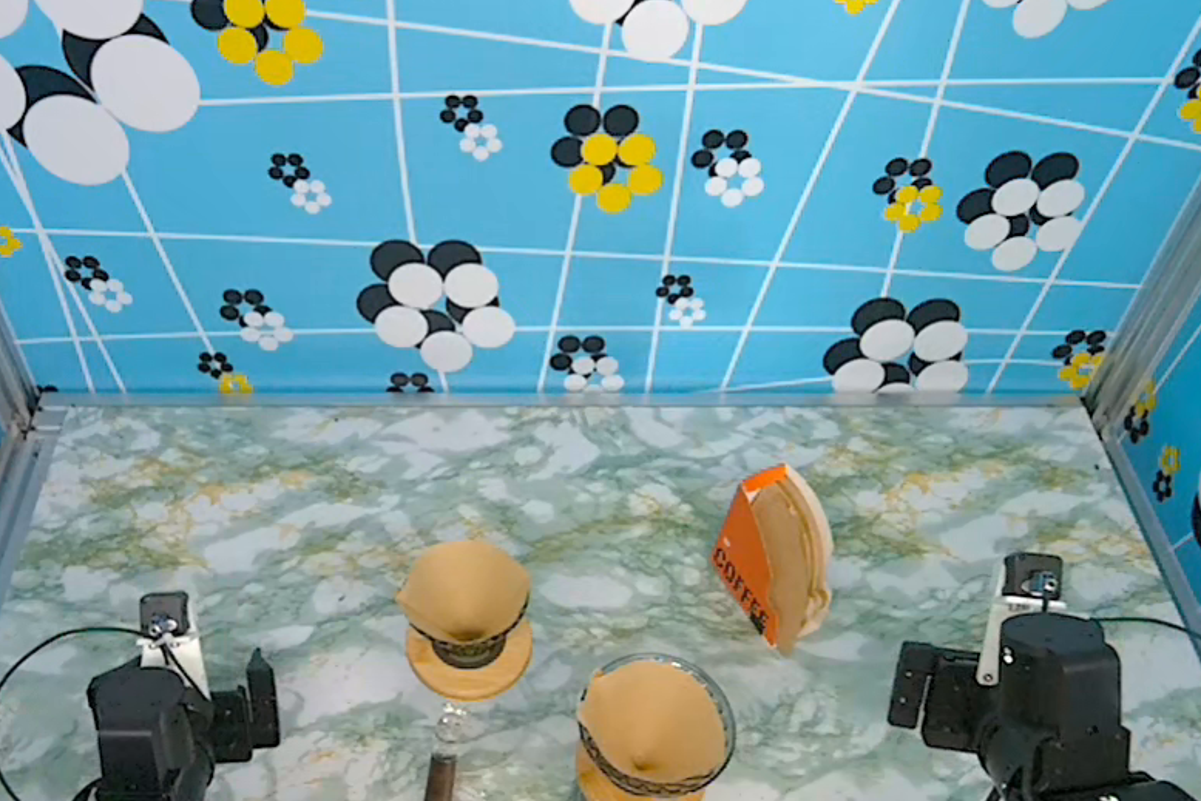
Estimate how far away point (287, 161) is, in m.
1.05
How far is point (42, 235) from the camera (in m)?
1.11
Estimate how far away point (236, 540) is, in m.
1.12
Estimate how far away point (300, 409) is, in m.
1.23
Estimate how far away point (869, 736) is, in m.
0.98
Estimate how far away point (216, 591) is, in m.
1.08
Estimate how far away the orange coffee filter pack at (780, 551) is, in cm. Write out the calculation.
Endpoints: (743, 478), (816, 624)
True span: about 14.6 cm
Apparent span = sqrt((816 - 743)^2 + (624 - 478)^2) = 163 px
Focal length: about 1140 px
Depth = focal length * true span / apparent span = 1140 * 14.6 / 163 = 102.1 cm
